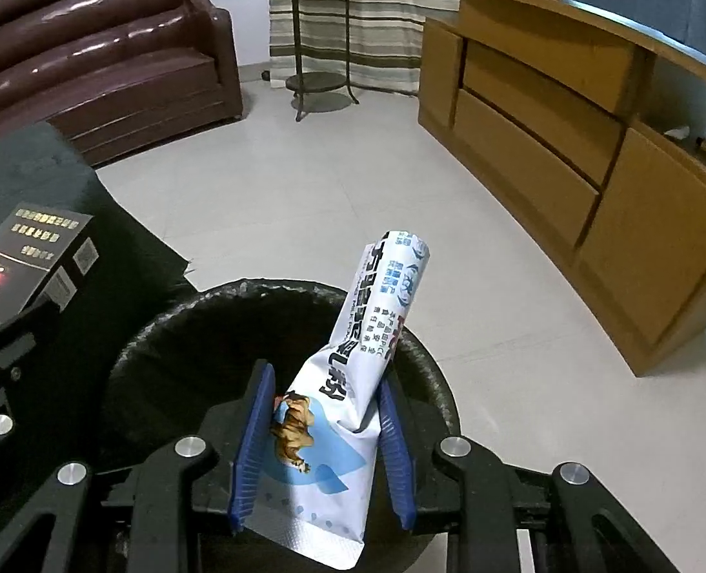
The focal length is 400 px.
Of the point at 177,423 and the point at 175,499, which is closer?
the point at 175,499

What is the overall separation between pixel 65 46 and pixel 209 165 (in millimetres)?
1146

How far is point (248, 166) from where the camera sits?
1363 millimetres

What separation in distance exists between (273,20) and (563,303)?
1.895m

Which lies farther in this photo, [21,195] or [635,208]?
[635,208]

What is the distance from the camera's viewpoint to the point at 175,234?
1.106m

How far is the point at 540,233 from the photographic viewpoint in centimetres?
104.3

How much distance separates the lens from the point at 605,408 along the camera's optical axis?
71.4 centimetres

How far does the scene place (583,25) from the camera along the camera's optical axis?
0.600 metres

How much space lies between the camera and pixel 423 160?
138.5 centimetres

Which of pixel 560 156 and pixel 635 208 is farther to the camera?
pixel 560 156

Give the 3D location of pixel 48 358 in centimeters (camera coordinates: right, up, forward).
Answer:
(-16.2, -4.1, 16.6)

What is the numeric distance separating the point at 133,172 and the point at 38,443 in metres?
1.497

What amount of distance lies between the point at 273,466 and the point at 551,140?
1029 mm

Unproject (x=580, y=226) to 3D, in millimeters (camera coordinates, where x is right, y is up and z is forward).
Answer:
(563, 142, 861)

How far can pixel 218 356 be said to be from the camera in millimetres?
310

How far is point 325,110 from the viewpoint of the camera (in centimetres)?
169.7

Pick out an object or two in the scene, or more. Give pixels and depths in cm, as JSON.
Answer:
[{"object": "bin", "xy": [170, 349], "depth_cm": 27.6}]
